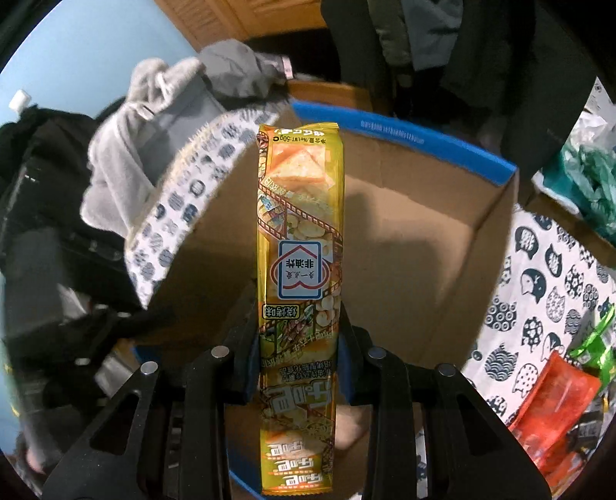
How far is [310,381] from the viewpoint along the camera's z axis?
3.60 inches

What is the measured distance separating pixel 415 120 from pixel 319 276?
0.712 meters

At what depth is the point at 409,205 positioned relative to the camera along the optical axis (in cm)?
25.1

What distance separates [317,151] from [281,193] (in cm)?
2.6

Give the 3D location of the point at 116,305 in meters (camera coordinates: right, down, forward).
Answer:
(-0.590, 0.185, 0.588)

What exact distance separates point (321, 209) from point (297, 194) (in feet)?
0.038

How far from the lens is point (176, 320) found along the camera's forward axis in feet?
0.732

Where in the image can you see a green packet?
(593, 346)

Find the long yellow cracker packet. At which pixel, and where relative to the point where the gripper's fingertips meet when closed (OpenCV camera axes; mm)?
[300, 250], offset (0, -36, -34)

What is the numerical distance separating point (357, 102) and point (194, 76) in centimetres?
47.8

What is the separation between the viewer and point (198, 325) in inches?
9.94

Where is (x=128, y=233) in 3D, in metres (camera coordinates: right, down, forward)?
(-0.351, -0.032, 0.401)

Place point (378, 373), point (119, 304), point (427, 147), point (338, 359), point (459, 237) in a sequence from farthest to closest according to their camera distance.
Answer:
point (119, 304) > point (459, 237) > point (427, 147) > point (338, 359) > point (378, 373)

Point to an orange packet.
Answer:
[551,400]

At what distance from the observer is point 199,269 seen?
0.224 meters

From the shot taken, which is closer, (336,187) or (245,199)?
(336,187)

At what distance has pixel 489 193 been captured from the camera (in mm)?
152

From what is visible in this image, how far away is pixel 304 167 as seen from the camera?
98 mm

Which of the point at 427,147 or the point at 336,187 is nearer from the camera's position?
the point at 336,187

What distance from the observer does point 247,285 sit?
289mm
